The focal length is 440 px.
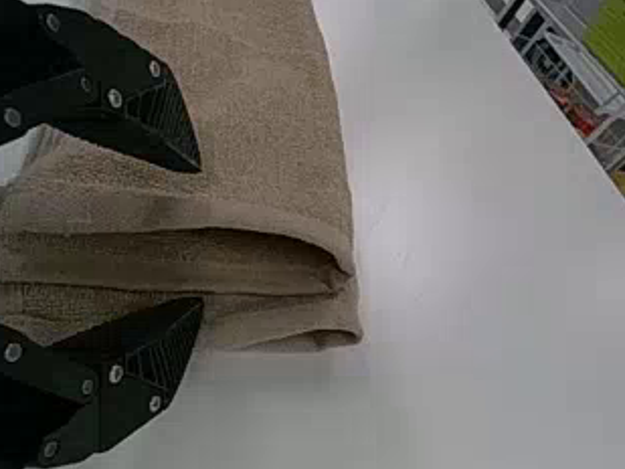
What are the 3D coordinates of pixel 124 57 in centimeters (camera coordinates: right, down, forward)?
(-6.1, -5.8, 15.0)

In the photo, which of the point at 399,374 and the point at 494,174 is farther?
the point at 494,174

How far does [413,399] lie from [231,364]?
3.75 inches

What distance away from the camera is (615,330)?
1.040ft

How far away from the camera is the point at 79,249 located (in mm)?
209

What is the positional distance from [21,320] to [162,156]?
0.091 metres

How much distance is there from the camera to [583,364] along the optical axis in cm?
28.3

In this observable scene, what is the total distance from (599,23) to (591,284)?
1475 mm

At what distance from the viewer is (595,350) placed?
0.296 m

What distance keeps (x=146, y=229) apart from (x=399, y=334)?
0.143m

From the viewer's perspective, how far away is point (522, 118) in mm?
485

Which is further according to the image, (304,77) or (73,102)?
(304,77)

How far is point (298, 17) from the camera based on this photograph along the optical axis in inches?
14.26

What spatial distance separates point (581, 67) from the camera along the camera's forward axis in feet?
6.052

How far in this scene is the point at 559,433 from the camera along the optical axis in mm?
243

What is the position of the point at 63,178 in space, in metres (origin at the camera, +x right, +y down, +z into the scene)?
(-0.110, -0.025, 0.208)

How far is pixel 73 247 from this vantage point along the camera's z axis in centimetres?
20.9

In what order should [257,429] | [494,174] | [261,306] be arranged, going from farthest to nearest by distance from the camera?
1. [494,174]
2. [261,306]
3. [257,429]

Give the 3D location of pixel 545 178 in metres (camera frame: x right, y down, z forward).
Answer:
(0.234, -0.056, 0.418)

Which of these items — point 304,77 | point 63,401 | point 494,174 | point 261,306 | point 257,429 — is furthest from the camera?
point 494,174

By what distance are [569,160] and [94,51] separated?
485 millimetres

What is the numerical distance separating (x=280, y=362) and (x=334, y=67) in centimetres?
27.7
